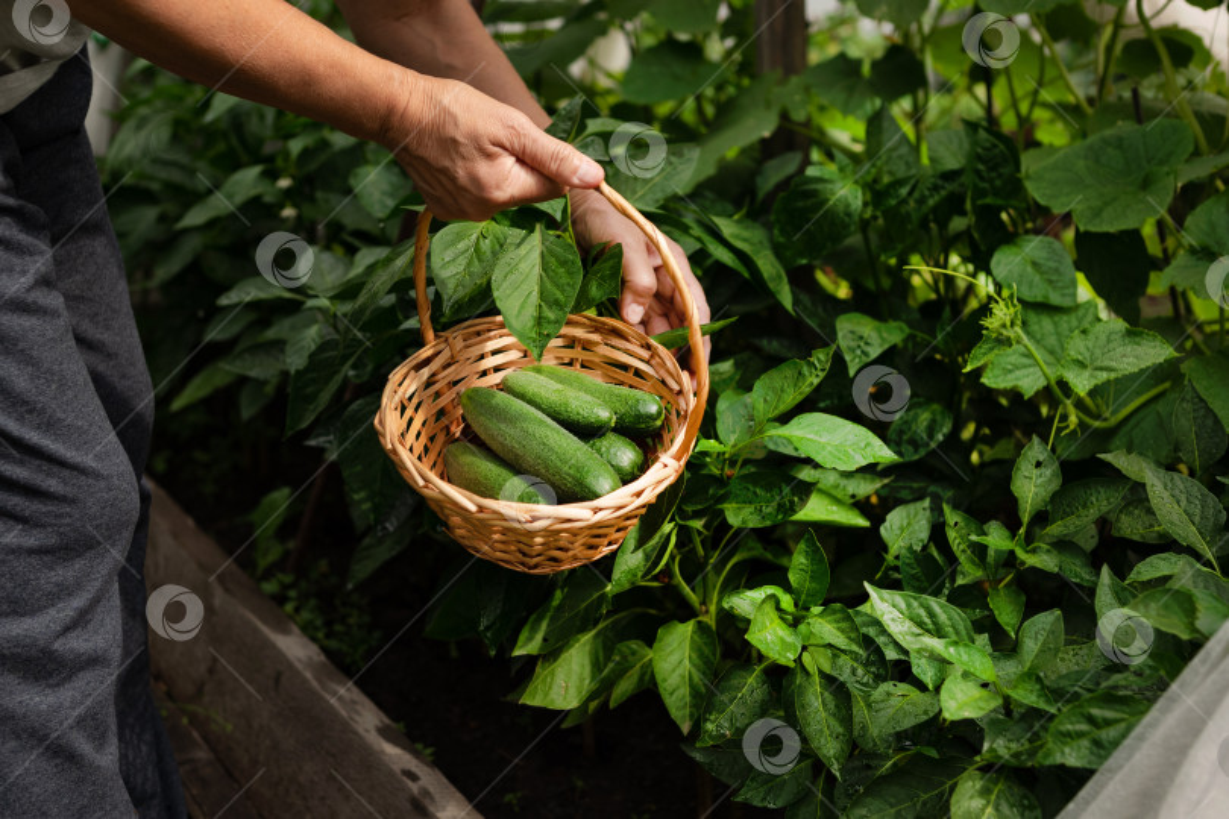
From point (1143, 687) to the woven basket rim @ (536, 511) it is 39.6 cm.
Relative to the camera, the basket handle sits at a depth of 104.6 cm.
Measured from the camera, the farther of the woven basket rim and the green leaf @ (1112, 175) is the green leaf.
